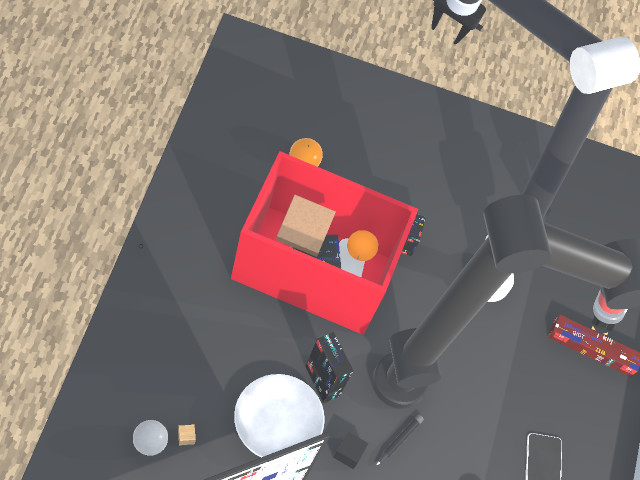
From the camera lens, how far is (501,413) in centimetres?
235.9

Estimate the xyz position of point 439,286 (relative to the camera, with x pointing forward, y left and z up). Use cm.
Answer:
(246.5, -25.6, -10.0)

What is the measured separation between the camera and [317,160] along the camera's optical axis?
2.498m

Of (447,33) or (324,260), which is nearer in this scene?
(324,260)

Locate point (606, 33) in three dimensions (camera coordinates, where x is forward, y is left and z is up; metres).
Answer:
(3.763, -0.939, 0.676)

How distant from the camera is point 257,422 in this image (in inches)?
89.15

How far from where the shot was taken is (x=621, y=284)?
1890mm

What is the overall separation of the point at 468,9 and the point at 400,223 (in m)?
0.448

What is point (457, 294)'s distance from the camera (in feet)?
6.298

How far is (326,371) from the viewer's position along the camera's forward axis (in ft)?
7.268

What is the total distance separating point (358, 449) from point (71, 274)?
118.5 cm

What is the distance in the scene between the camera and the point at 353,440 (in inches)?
88.01

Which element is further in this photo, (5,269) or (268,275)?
(5,269)

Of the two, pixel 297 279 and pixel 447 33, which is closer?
pixel 297 279

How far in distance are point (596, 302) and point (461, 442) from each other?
437mm

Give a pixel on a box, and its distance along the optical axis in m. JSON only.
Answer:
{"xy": [305, 225], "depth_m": 2.285}

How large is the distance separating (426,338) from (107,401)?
0.642 m

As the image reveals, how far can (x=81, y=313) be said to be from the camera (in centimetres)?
305.1
